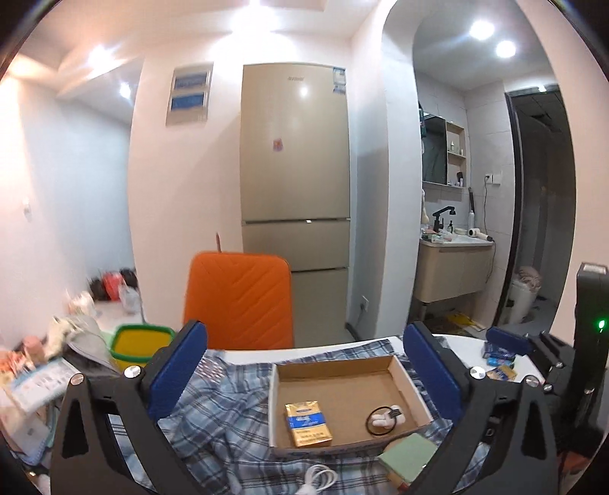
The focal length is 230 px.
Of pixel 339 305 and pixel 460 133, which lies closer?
pixel 339 305

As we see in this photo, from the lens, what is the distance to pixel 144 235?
1415 mm

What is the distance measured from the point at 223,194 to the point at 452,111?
2151mm

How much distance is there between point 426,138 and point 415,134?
576 mm

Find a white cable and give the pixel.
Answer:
(318, 478)

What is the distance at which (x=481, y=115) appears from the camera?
140.1cm

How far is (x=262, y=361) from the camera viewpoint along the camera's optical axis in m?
0.467

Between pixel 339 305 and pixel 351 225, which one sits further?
pixel 351 225

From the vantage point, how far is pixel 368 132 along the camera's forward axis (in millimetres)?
1334

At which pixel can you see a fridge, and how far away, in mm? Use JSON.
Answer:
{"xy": [295, 168], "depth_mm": 1009}

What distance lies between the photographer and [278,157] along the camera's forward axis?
98.4 centimetres

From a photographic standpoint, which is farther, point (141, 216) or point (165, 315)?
point (165, 315)

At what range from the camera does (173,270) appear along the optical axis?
1517 millimetres

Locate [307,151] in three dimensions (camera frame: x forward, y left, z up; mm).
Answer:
(999, -18, 470)

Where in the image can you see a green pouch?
(407, 455)

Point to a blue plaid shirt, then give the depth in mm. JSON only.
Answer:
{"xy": [213, 415], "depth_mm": 282}

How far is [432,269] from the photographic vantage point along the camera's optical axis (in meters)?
1.341

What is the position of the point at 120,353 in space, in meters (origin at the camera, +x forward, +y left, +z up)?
(0.321, 0.356, -0.193)

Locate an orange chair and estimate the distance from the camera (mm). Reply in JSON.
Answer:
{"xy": [240, 301], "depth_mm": 674}

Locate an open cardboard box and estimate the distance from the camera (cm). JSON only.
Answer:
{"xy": [335, 368], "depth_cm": 40.9}

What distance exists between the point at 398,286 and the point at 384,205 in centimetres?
50.0

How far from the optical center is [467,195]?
5.748 feet

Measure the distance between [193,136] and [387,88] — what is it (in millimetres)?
1275
